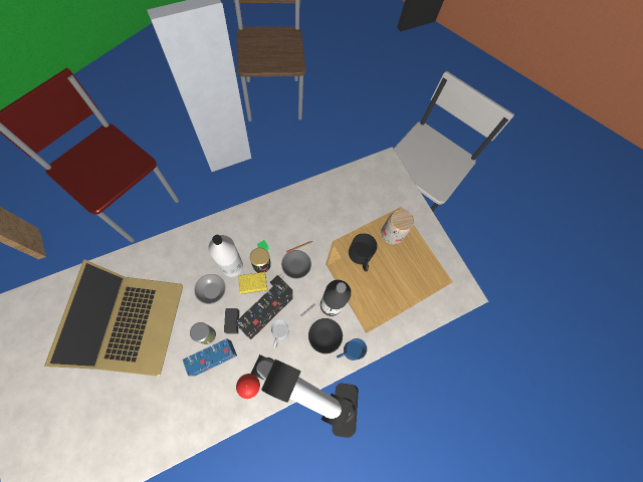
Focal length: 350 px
Depth to the mug at (354, 349), please.
A: 3.9 m
B: 2.3 m
C: 1.3 m
Answer: C
Estimate the camera's range to the can at (260, 260).
A: 0.9 m
B: 1.3 m
Answer: B
In the actual world, the mug at (354, 349) is how far from the box at (265, 309)?
A: 0.4 m
B: 0.1 m
C: 0.2 m
Answer: A
In terms of depth, which comes first from the camera: the point at (468, 165) or the box at (265, 309)?
A: the point at (468, 165)
B: the box at (265, 309)
Answer: B
As seen in the photo, which lies farther from the camera: the point at (117, 244) or the bowl at (209, 288)?
A: the point at (117, 244)
B: the bowl at (209, 288)
Answer: A
Can you measure the point at (327, 294) to the can at (260, 260)?
A: 0.2 m
B: 0.7 m
C: 0.3 m
D: 0.5 m
Answer: C
